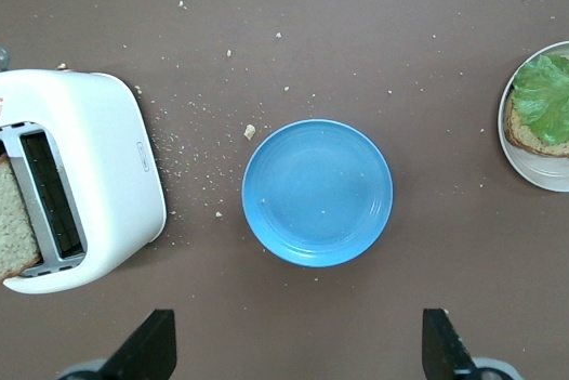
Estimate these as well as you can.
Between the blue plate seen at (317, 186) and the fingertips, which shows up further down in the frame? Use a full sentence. The fingertips are further down in the frame.
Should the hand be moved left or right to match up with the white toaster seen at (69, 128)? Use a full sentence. In the photo, the white toaster seen at (69, 128) is found to the left of the gripper.
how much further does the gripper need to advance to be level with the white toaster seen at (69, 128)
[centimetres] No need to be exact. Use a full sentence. Moving straight along its axis, the tool tip reaches the level of the white toaster seen at (69, 128) after 24 cm.
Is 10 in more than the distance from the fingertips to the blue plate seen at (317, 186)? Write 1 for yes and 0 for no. 0
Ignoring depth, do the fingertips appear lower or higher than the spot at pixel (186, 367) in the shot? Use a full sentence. The fingertips are higher in the shot.
